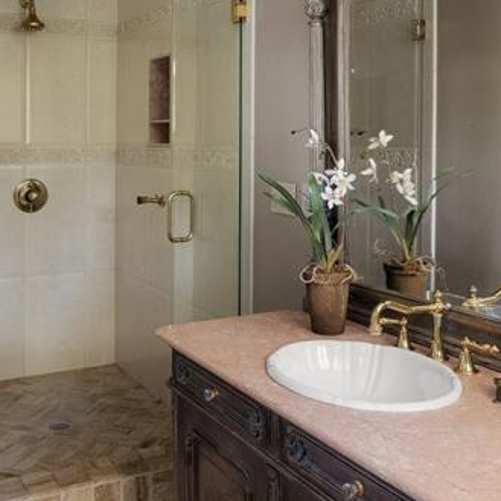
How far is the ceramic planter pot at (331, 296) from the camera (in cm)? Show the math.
Opposite edges: (333, 266), (333, 336)
True span ≈ 17.7 cm
Span in pixels = 336 - 266 = 70 px
Focal length ≈ 690 px
Depth = focal length * true span / span in pixels = 690 * 17.7 / 70 = 174.5 cm
